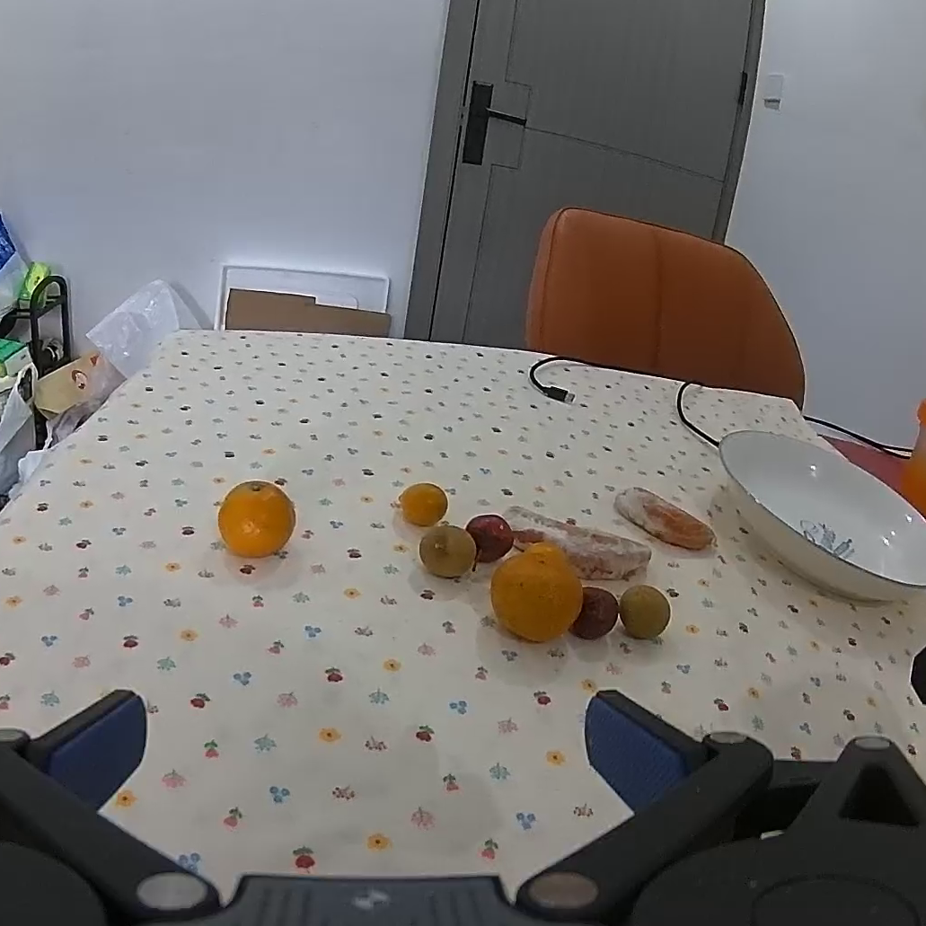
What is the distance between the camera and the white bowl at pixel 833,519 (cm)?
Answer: 44.5
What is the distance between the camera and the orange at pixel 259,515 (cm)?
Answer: 32.2
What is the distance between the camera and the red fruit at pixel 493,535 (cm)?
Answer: 34.4
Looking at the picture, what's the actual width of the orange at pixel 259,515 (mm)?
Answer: 38
